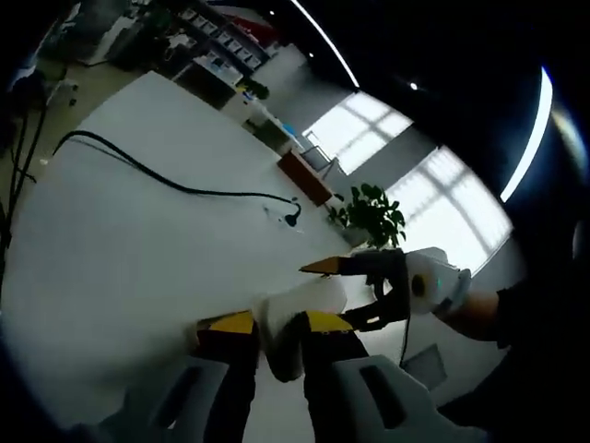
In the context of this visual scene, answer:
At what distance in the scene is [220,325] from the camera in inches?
3.28

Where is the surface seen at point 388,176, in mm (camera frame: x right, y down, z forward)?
(1459, -678, 2525)

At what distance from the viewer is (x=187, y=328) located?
151 mm

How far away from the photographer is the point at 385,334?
57.8cm

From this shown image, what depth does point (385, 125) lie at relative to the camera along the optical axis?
9.021ft

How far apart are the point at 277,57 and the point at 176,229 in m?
5.761

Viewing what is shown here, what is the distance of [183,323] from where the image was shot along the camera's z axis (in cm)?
15.2

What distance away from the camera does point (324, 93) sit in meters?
4.052

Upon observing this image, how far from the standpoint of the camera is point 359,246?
1024 millimetres

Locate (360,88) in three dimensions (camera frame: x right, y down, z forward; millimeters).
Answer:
(1588, -2964, 3312)

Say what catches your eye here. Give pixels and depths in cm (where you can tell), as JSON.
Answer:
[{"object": "case", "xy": [295, 309]}, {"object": "white table", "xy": [111, 257]}, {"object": "potted plant", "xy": [371, 213], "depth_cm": 92.3}, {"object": "black cable", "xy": [184, 189]}]

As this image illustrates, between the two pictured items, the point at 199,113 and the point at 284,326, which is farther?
the point at 199,113

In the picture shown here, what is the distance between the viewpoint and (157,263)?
16.9cm

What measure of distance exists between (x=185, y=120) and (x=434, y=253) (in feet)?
1.962

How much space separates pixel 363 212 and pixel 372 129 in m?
2.772

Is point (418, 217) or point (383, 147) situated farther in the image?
point (383, 147)

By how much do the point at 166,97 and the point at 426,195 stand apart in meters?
2.774

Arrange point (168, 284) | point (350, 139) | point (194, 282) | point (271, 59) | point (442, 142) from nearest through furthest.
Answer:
1. point (168, 284)
2. point (194, 282)
3. point (442, 142)
4. point (350, 139)
5. point (271, 59)
